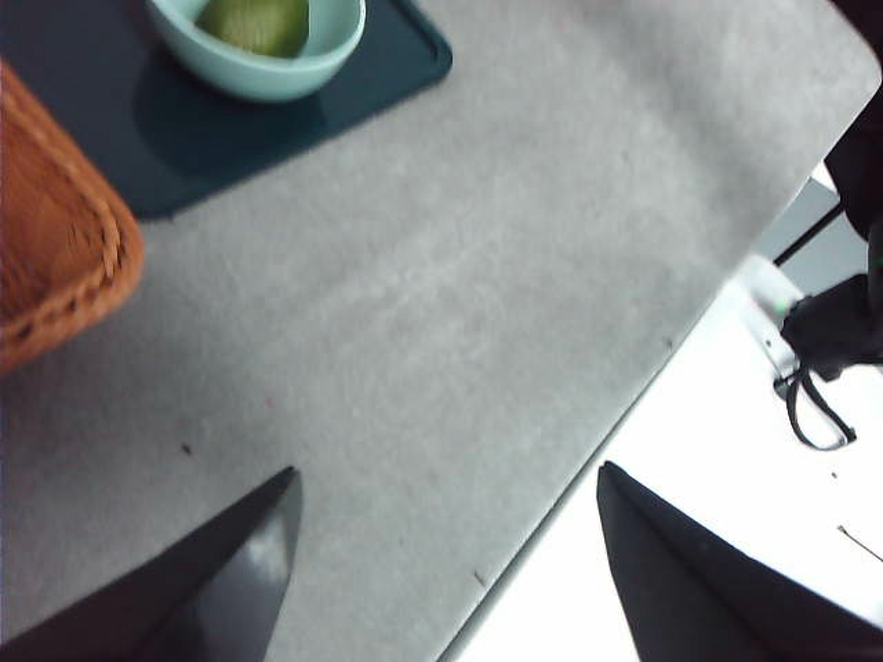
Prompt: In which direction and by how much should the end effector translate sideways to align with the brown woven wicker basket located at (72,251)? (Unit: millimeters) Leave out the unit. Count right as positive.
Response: -163

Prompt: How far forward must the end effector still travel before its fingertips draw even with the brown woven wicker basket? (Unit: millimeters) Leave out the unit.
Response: 159

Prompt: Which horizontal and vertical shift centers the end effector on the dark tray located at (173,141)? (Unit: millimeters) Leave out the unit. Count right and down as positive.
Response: (-156, -48)

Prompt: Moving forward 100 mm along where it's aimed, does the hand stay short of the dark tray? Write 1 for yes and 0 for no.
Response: 1

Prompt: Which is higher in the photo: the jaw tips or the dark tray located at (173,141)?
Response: the dark tray located at (173,141)

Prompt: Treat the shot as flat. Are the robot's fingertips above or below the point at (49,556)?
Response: above

